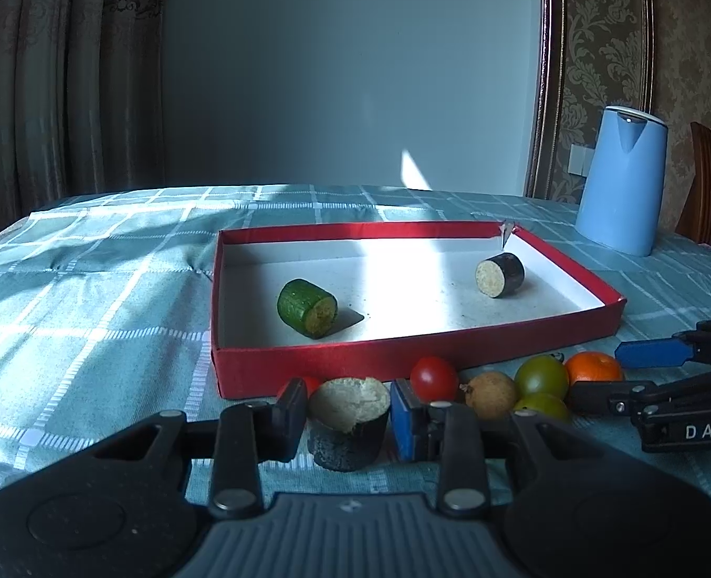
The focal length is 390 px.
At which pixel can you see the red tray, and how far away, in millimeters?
(413, 357), 215 millimeters

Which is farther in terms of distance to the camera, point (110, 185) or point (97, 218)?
point (110, 185)

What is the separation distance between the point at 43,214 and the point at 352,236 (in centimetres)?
50.7

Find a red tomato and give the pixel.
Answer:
(434,378)

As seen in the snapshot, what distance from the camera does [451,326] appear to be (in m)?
0.283

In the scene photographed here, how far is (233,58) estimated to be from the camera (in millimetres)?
1061

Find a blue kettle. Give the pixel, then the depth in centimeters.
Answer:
[621, 200], 49.6 centimeters

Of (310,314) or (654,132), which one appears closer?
(310,314)

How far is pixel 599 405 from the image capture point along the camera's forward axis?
172mm

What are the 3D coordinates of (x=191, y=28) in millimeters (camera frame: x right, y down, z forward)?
(-546, -874, 1013)

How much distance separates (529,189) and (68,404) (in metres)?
1.151

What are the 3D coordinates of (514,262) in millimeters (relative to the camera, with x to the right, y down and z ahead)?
(140, -23, 323)

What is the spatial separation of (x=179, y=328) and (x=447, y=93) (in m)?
1.081

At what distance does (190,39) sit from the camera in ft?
3.377

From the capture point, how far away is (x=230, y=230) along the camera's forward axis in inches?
13.32

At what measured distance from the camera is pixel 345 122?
112.6 cm

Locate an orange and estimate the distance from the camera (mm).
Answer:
[593,368], 196 mm

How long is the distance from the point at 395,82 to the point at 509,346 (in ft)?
3.451

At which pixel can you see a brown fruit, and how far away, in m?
(491, 394), 0.188 m

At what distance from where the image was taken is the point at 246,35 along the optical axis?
1.025m

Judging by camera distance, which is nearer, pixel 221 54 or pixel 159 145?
pixel 221 54

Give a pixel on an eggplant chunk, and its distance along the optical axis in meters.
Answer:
(349, 425), 0.138 meters

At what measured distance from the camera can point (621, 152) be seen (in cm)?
47.6
